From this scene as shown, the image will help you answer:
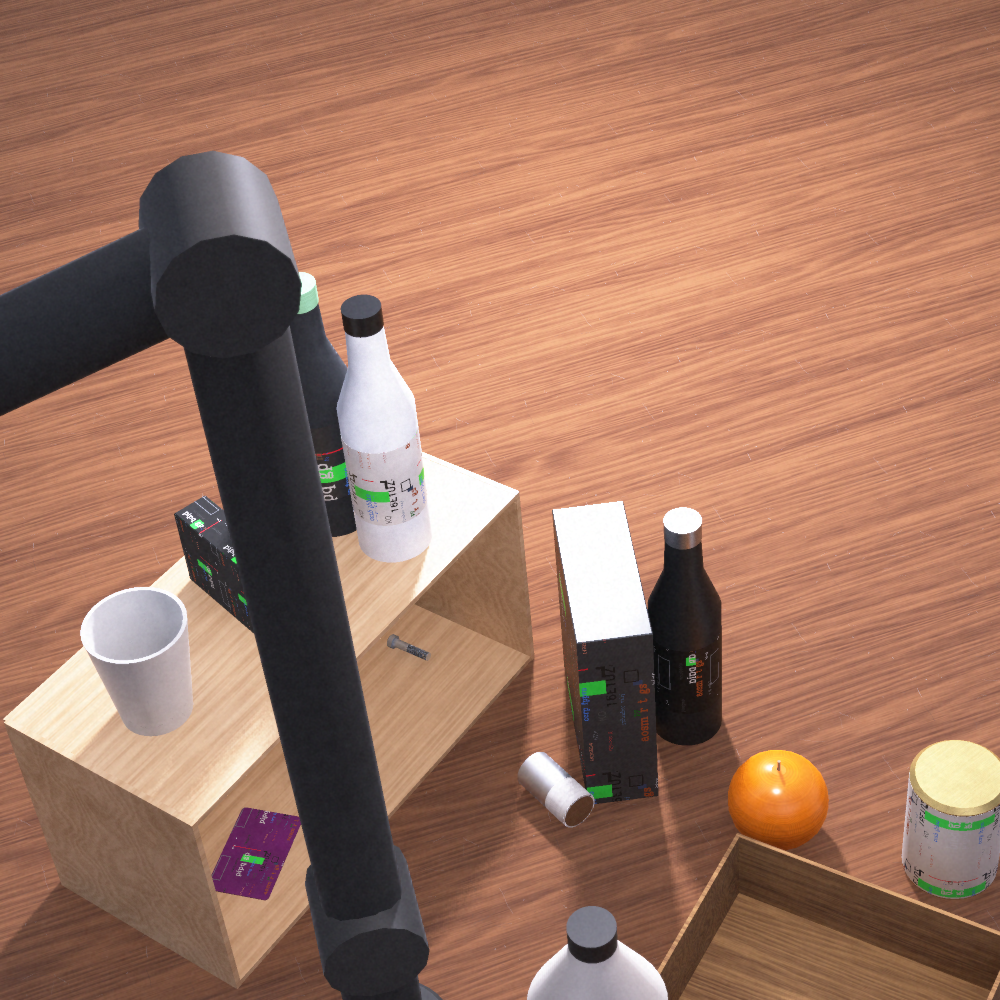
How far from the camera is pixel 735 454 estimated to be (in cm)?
197.8

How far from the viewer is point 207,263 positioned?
0.97m

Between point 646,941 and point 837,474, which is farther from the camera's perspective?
point 837,474

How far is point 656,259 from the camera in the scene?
223.0 cm

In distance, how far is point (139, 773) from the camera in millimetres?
1467

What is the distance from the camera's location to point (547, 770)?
5.428 feet

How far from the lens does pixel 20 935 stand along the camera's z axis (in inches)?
63.45

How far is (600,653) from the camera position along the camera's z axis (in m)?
1.55

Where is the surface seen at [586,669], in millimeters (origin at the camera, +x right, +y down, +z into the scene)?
(67, 131, 1558)

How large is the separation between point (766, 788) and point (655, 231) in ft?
2.86

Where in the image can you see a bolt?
(407, 647)

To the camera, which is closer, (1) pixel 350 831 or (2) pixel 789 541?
(1) pixel 350 831

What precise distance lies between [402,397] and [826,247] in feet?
2.77

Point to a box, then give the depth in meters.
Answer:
(607, 651), 1.547 meters

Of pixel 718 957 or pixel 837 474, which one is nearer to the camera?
pixel 718 957

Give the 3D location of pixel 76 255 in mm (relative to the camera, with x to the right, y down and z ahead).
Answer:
(-486, -281, 2321)

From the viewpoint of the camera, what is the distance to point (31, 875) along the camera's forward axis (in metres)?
1.66

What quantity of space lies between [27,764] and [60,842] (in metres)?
0.09

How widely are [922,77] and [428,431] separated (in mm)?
855
